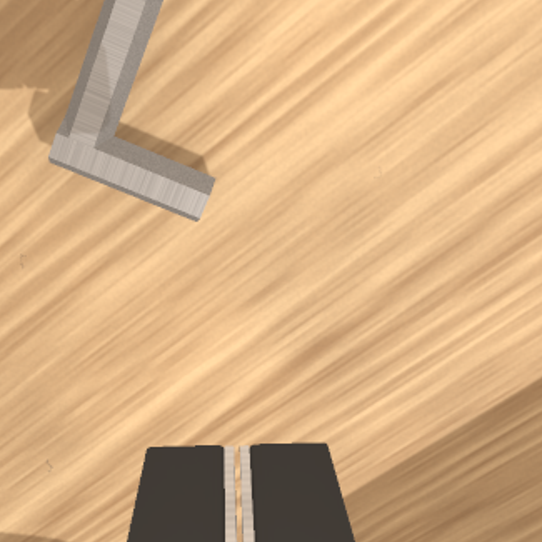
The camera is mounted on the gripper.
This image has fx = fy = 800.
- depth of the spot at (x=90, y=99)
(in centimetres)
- ~13.3 centimetres
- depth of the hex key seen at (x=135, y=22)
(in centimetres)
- ~12.8 centimetres
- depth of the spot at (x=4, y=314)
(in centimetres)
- ~15.7 centimetres
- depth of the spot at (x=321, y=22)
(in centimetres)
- ~13.7 centimetres
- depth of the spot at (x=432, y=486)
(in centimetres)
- ~17.5 centimetres
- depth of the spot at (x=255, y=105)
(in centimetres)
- ~14.2 centimetres
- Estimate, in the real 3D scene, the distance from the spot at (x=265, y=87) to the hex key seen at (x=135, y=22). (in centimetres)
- ~2.6 centimetres
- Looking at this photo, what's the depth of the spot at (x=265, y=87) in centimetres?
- ~14.1 centimetres
